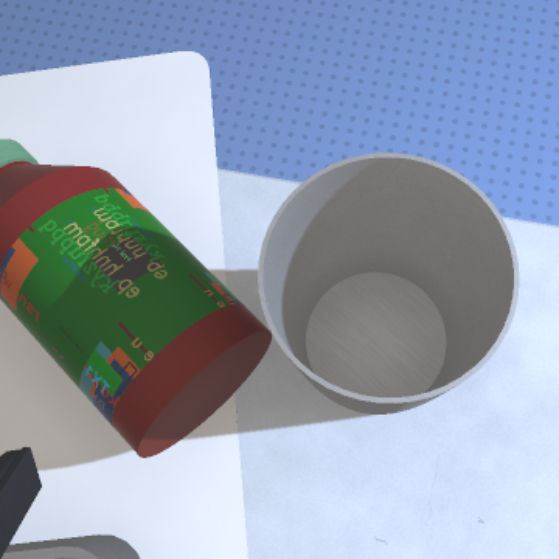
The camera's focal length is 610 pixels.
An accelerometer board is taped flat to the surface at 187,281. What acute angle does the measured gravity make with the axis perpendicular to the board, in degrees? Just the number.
47
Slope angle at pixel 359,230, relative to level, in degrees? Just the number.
88
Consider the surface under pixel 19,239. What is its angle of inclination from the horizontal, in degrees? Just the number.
14
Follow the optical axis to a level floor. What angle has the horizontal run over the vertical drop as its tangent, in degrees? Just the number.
17
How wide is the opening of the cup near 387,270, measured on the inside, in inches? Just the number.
2.7
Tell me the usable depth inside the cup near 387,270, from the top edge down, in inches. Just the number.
4.3
